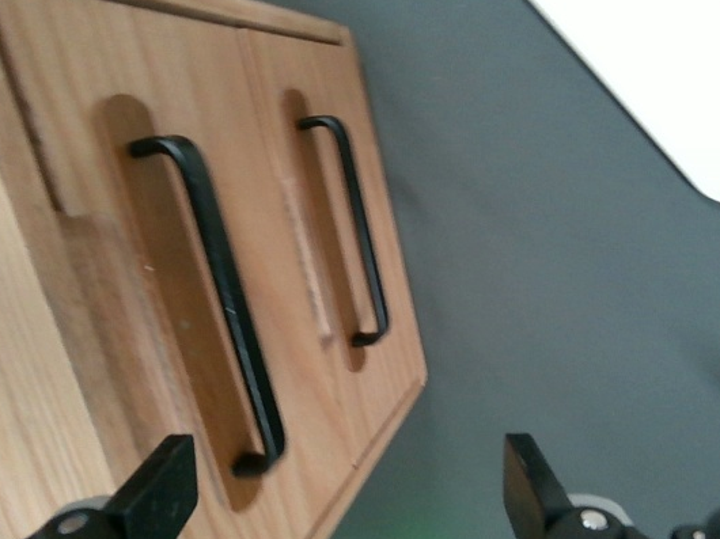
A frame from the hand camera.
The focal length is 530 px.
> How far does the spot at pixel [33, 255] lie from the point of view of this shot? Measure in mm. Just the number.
193
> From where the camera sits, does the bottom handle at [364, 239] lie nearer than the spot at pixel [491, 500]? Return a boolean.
True
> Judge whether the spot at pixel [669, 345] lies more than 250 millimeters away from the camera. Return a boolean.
True
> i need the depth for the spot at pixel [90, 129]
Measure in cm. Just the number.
22.1
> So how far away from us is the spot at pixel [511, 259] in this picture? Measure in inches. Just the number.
18.1
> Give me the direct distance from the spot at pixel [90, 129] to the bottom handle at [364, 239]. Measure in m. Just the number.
0.194
